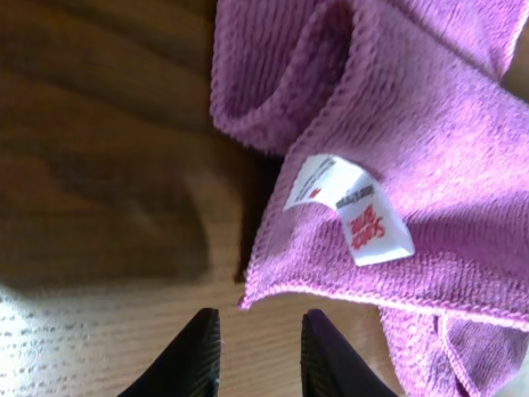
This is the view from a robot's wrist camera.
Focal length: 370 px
[request] how much do we shift the wrist sideways to center the fingers on the cloth @ x=357, y=73
[m]
[reply] 0.020 right
[request] In the direction the gripper is pointing, how far off is the white tag @ x=334, y=184 (m)? Just the number.
[reply] 0.016
[request] What planar nudge makes the fingers point straight at the white tag @ x=334, y=184 (m)?
[reply] 0.021 right and 0.033 up
[request] Up or down, in the image from the gripper's camera, to point the fingers at the cloth @ x=357, y=73?
[reply] up
